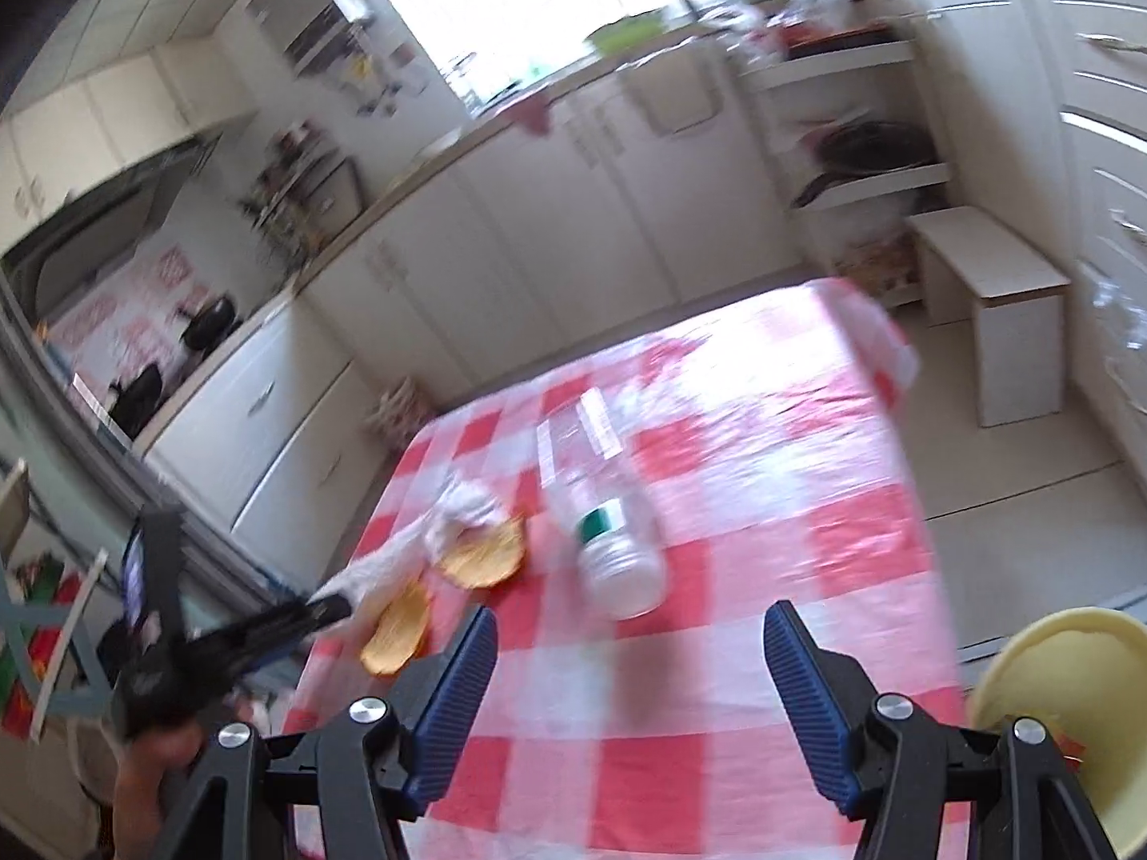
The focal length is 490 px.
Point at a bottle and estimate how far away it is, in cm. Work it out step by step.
Pixel: (593, 490)
Opposite edges: (561, 527), (644, 489)
Size in pixels = sqrt((644 - 561)**2 + (527 - 489)**2) = 91 px
Physical size ~ 5.1 cm
Distance from the camera = focal length * physical size / size in pixels = 490 * 5.1 / 91 = 27.5 cm
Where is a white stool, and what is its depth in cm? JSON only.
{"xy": [980, 273], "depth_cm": 55.7}
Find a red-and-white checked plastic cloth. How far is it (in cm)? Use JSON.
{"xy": [633, 826], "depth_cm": 17.7}
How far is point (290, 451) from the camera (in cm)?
123.1
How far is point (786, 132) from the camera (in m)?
0.81
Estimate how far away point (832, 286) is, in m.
0.49
